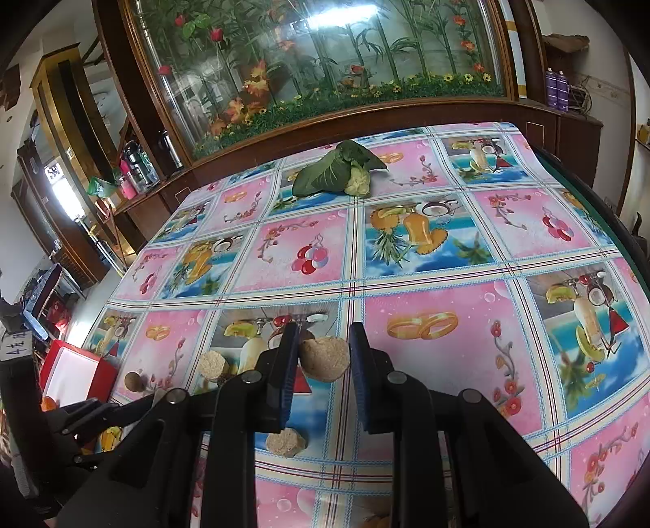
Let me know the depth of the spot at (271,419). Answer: I'd say 6.3 cm.
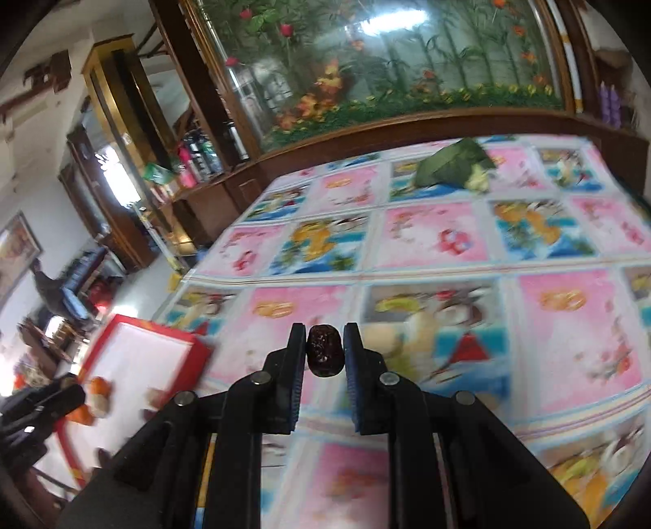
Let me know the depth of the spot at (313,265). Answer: I'd say 30.0 cm.
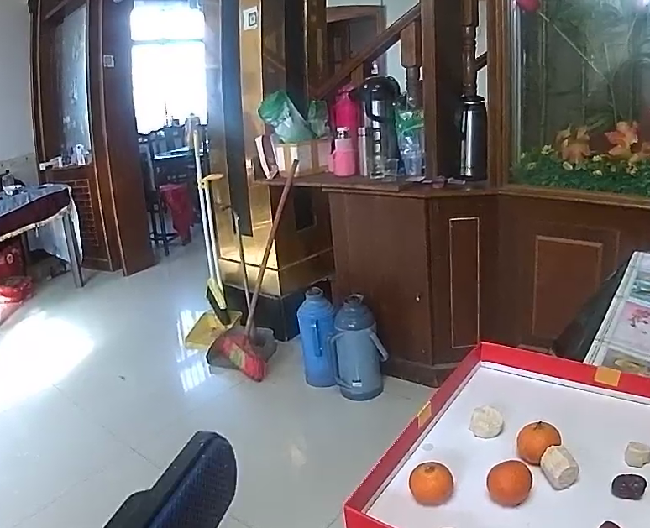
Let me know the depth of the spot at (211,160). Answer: I'd say 241.3 cm.
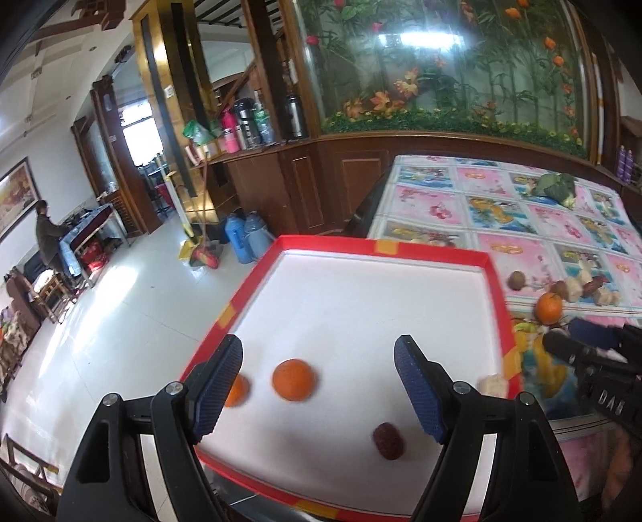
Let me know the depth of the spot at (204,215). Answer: I'd say 191.2 cm.
